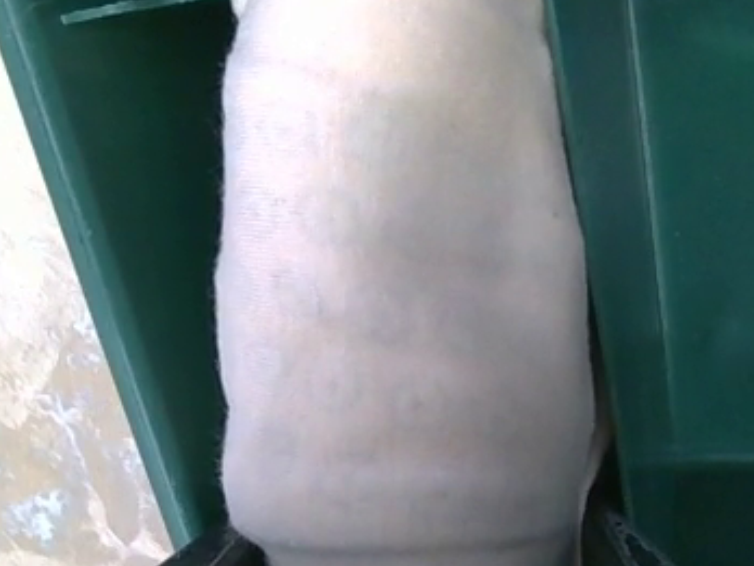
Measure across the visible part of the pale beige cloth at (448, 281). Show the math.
Real span: about 4.6 cm
Edge pixels: (217, 292), (583, 276)
Apparent span = sqrt((583 - 217)^2 + (292 - 276)^2) = 366 px
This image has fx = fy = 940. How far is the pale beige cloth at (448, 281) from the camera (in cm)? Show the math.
Depth = focal length * real span / apparent span = 940 * 4.6 / 366 = 11.8 cm
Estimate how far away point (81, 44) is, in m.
0.131
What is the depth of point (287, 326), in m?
0.111
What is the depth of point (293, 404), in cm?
11.3
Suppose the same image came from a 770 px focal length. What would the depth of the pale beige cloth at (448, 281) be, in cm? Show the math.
Depth = focal length * real span / apparent span = 770 * 4.6 / 366 = 9.7 cm
